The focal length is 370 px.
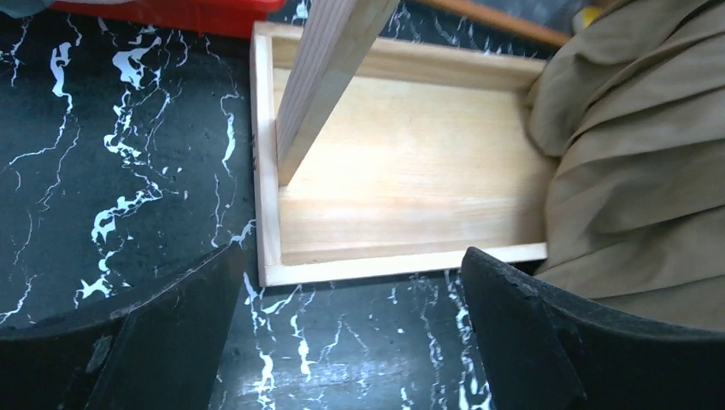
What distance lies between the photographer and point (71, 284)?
0.29m

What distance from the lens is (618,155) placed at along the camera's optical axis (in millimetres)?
341

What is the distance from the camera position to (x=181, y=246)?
319 mm

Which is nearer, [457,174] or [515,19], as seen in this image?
[457,174]

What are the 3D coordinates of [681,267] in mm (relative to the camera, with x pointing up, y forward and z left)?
(-50, 305, -273)

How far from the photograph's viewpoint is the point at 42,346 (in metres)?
0.06

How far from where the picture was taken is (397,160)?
0.40 metres

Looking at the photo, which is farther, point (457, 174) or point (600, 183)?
point (457, 174)

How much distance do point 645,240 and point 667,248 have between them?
0.03m

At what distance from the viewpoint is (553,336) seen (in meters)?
0.08

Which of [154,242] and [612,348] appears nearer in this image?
[612,348]

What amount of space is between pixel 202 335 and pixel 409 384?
29.8 cm

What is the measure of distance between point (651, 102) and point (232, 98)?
0.40 m

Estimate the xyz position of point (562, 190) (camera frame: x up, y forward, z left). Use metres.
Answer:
(0.019, 0.385, -0.217)

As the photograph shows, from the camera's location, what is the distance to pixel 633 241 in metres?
0.36

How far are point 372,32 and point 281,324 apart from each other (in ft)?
0.86

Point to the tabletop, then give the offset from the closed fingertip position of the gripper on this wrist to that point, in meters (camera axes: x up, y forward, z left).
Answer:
(103, 171), offset (0.050, 0.162, 0.213)

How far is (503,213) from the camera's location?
1.418ft
